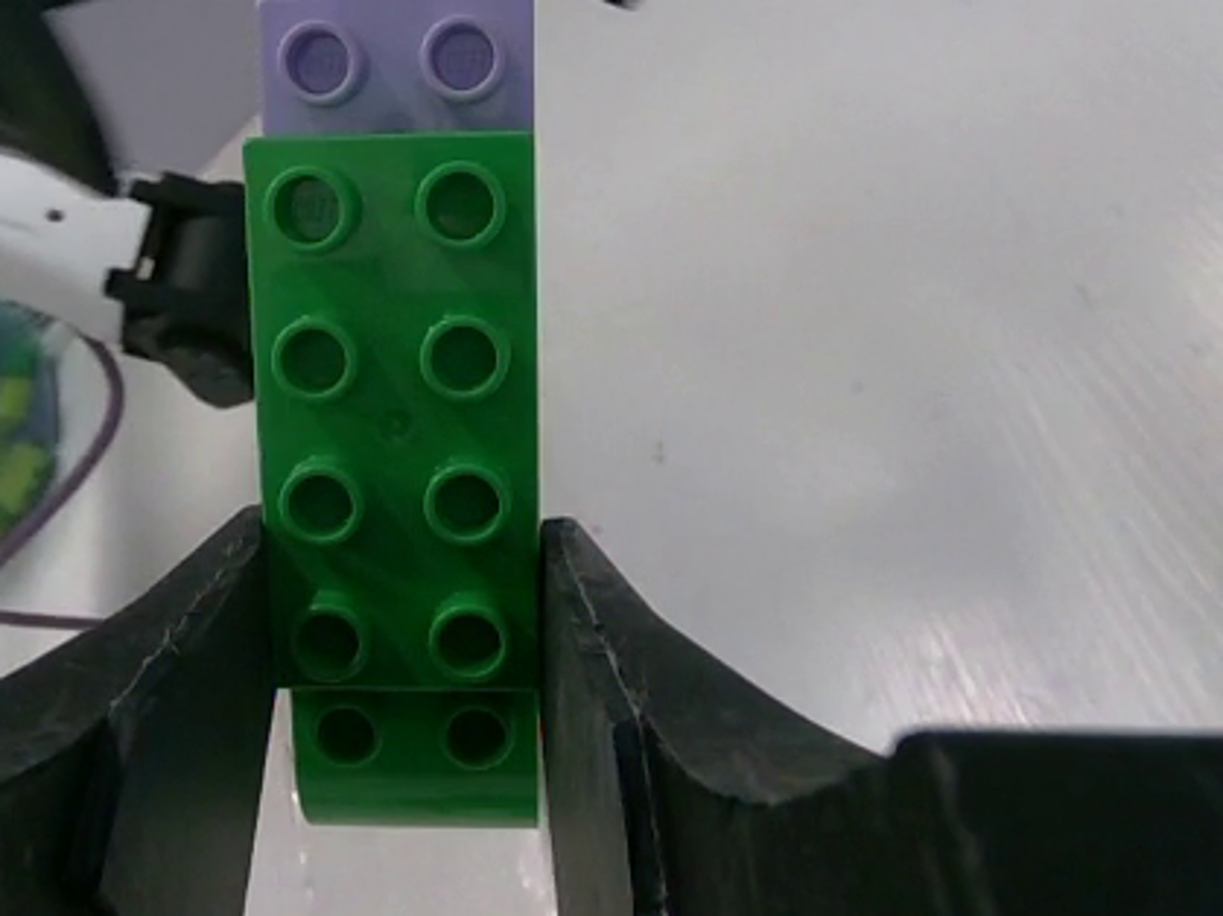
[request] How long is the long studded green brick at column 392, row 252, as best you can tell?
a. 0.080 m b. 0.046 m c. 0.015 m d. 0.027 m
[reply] a
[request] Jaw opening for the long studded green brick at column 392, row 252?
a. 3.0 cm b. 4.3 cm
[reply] a
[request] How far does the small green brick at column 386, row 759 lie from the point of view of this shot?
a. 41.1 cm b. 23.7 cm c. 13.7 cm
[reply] c
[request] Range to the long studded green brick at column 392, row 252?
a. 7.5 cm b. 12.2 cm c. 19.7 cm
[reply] b
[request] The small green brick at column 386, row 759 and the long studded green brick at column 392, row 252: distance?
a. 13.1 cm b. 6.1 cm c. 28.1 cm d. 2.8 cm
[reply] b
